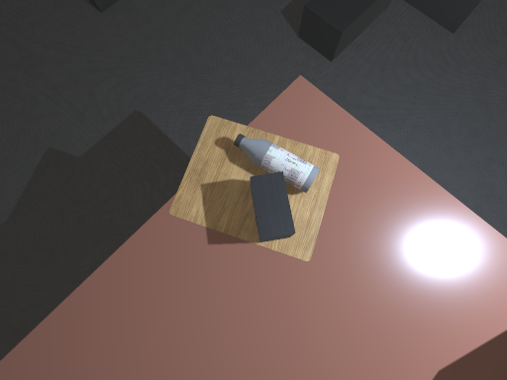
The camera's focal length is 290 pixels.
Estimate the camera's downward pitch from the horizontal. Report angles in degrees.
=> 75
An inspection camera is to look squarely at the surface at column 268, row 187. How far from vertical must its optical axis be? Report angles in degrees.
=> 0
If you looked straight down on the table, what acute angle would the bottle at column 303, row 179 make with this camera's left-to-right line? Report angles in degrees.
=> 31
